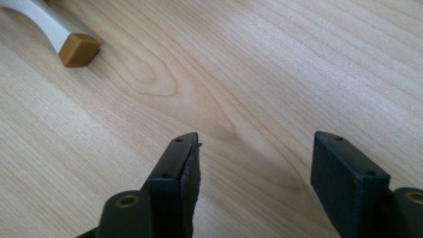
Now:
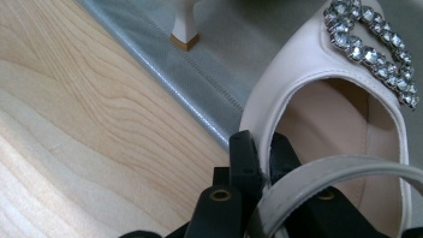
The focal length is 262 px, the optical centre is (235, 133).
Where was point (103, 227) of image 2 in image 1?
out of view
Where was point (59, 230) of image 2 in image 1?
out of view
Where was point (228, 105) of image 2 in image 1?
out of view
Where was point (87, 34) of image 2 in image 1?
out of view
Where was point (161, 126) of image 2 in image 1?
out of view
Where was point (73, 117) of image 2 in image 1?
out of view
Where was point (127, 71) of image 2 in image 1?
out of view
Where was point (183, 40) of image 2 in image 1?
out of view
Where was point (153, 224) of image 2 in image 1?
out of view
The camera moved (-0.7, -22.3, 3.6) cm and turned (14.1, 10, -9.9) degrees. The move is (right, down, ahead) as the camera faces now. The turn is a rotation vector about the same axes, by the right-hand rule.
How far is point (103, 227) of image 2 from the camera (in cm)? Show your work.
Match in image 1: out of view, so can't triangulate
Depth by eye ≈ 14.5 cm
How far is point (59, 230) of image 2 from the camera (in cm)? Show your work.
Match in image 1: out of view, so can't triangulate
Depth by eye ≈ 14.2 cm
